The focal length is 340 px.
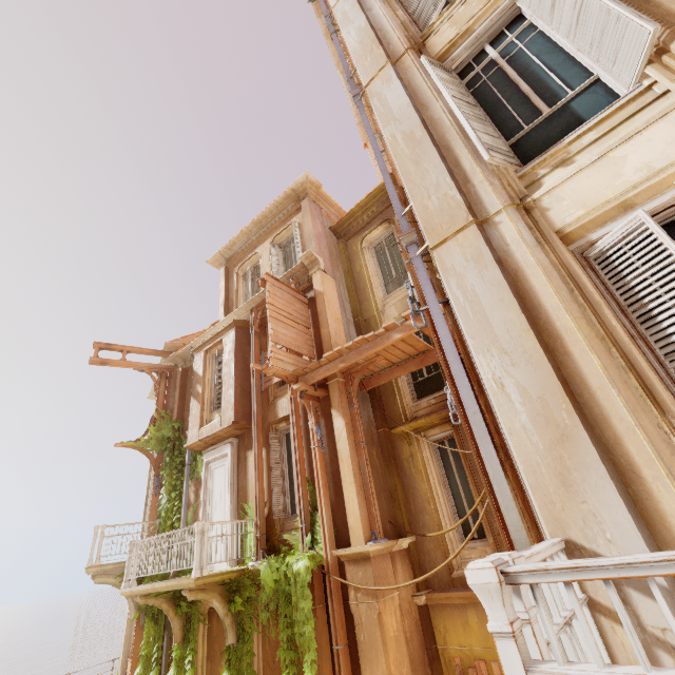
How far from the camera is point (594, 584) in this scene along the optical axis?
2115 mm

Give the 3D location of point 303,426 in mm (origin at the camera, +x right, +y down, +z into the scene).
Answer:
(-978, 2542, 9625)

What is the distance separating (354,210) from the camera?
13.1 metres

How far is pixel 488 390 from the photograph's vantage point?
3.01 meters

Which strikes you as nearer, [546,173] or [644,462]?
[644,462]

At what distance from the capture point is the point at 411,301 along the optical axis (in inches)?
172

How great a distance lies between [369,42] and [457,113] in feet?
11.2

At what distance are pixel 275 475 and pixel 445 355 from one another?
25.2ft

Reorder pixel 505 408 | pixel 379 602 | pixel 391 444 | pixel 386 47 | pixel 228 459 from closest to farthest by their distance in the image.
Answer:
pixel 505 408
pixel 386 47
pixel 379 602
pixel 391 444
pixel 228 459

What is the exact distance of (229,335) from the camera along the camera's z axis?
41.7ft

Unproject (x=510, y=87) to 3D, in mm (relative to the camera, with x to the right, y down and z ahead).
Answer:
(2227, -3215, 4332)

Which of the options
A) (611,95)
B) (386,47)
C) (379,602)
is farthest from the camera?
(379,602)

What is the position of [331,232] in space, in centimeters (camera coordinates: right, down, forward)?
(-24, -428, 1376)

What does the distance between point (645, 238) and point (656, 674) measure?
3108 mm

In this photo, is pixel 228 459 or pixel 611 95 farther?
pixel 228 459

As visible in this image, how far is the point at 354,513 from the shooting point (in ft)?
24.4

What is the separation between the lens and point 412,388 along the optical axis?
33.1 ft

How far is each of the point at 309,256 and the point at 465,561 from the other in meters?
9.27

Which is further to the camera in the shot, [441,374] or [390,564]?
[441,374]

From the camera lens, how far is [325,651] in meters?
6.93

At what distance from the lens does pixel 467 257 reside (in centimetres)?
341

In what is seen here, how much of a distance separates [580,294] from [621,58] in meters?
2.34

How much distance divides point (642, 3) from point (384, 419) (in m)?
8.80
